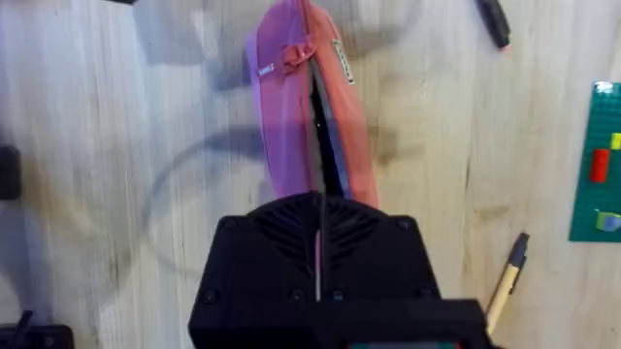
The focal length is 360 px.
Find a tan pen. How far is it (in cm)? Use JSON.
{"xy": [508, 281], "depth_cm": 35.8}
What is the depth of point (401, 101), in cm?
33.0
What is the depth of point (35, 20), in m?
0.29
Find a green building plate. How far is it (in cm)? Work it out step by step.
Pixel: (585, 208)
Edge pixels: (595, 84), (595, 241)
Size in pixels = 241 - 84 = 157 px
True size ≈ 16.0 cm
Depth = focal length × true size / size in pixels = 360 × 16.0 / 157 = 36.7 cm
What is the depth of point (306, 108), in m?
0.23
